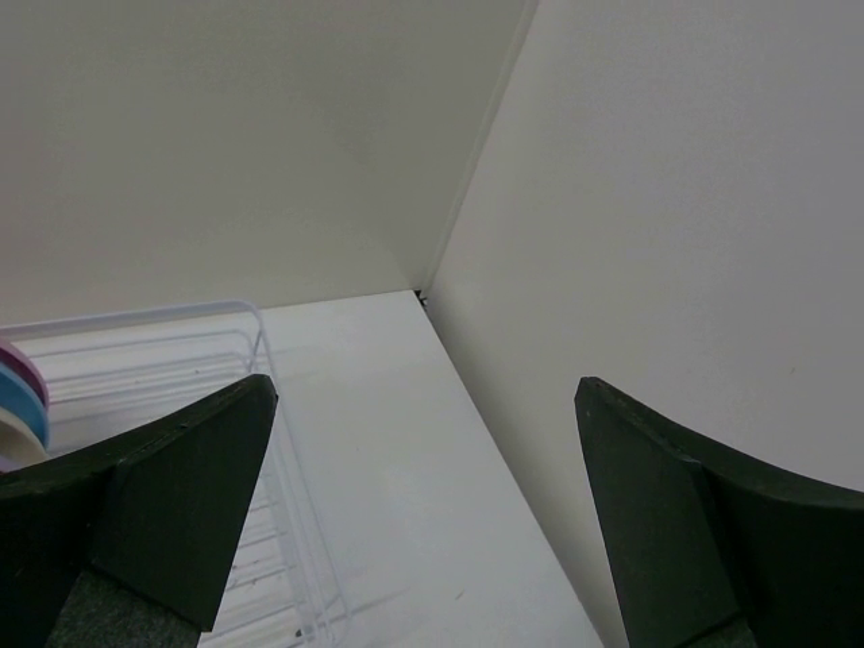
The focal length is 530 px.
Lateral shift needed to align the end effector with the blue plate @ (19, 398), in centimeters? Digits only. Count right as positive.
-28.6
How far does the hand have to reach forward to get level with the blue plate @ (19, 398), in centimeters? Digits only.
10.7
